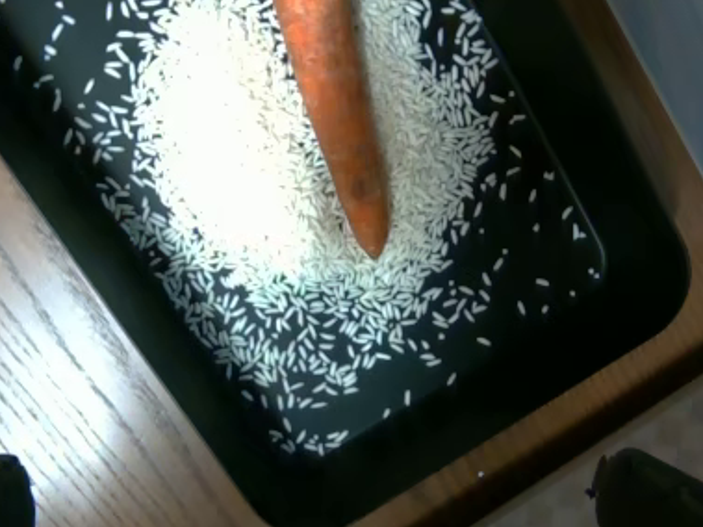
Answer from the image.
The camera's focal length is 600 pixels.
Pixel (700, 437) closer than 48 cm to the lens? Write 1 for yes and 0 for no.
1
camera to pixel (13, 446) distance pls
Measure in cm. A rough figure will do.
Somewhere near 25 cm.
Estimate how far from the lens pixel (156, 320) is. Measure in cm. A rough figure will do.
Its depth is about 24 cm.
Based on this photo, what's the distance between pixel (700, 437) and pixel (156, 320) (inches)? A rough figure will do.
Roughly 10 in.
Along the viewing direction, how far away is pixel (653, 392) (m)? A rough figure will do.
0.28 m from the camera.
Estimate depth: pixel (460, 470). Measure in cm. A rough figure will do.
About 27 cm.
